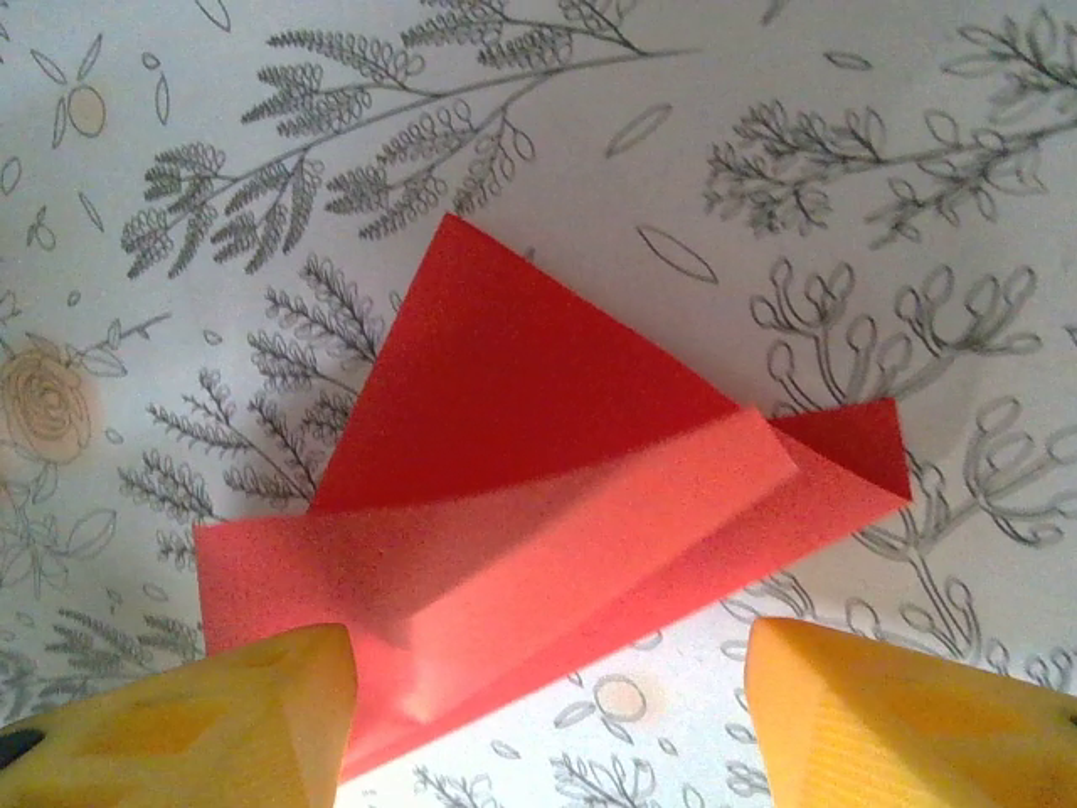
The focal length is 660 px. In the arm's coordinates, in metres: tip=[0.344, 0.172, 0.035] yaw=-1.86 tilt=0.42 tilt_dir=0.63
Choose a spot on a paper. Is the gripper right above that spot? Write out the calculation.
Paper: pixel (539, 489)
Where the gripper would land: (586, 595)
Gap right in the image ≈ -0.008 m
Gap up in the image ≈ 0.017 m
Image right, in the arm's axes = (cos(yaw), sin(yaw)) = (cos(-1.86), sin(-1.86)) = (-0.285, -0.958)
Image up, in the arm's axes = (-sin(yaw), cos(yaw)) = (0.958, -0.285)
Move = gap right · image right + gap up · image up = -0.008 · (-0.285, -0.958) + 0.017 · (0.958, -0.285) = (0.019, 0.003) m
Target = tip + move = (0.344, 0.172) + (0.019, 0.003) = (0.363, 0.175) m
Distance to move = √(0.019² + 0.003²) = 0.019 m
Lined up (within 0.02 m)? 0.019 < 0.02, so yes
